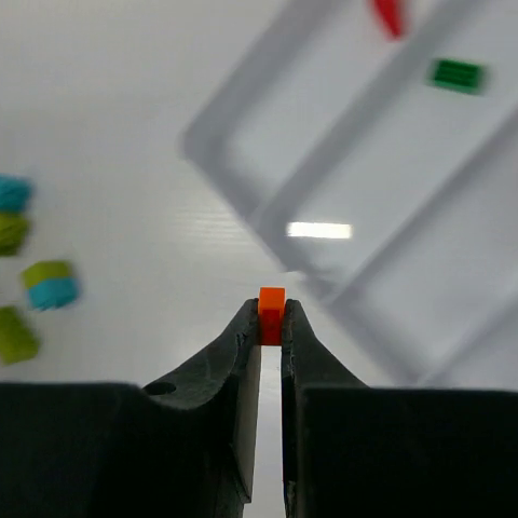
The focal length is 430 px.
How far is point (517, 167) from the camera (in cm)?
27.3
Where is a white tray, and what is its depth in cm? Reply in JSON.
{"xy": [226, 162], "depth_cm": 35.7}
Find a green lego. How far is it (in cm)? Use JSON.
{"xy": [457, 75], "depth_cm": 27.8}
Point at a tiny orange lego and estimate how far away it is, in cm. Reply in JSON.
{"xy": [272, 302], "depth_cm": 13.5}
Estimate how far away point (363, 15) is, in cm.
31.1
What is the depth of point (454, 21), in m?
0.286
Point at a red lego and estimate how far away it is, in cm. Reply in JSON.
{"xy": [391, 16], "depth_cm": 29.2}
